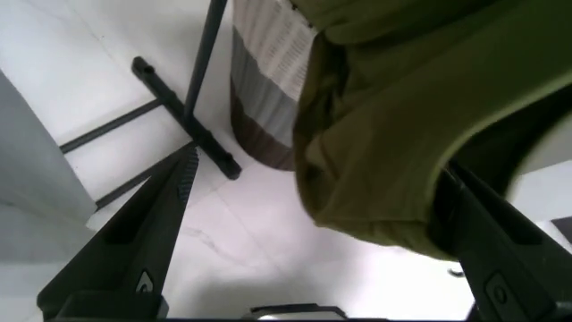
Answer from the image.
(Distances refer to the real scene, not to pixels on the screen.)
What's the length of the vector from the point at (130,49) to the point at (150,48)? Approximately 5.2 centimetres.
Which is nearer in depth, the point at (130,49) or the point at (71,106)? The point at (71,106), by the look of it.
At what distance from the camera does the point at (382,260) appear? The point at (382,260) sits about 84.5 centimetres away.
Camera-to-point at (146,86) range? Close to 74.7 centimetres.
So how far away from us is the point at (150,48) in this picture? Its depth is about 79.6 centimetres.
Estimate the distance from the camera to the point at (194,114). Somewhere near 78.4 centimetres.
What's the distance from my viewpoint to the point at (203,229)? About 68.3 centimetres.
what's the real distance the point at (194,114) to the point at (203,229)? Best guess: 30.7 centimetres.
